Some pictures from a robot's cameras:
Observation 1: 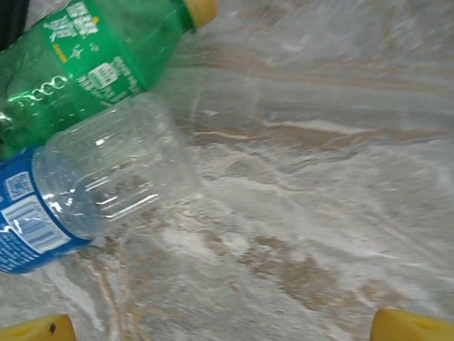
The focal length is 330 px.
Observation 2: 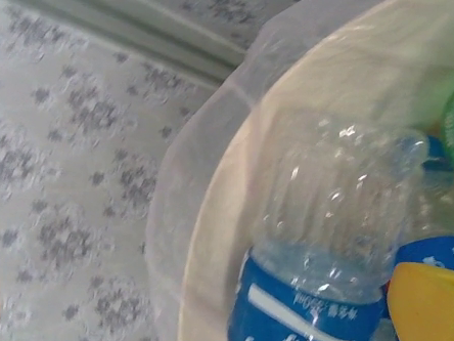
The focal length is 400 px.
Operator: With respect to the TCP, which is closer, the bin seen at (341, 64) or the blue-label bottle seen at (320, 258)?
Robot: The blue-label bottle
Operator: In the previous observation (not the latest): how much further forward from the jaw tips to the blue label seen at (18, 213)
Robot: 73 mm
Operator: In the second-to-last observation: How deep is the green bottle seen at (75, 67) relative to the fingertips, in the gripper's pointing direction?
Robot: 118 mm
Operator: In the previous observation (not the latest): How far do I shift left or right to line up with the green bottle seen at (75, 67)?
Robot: 77 mm to the left
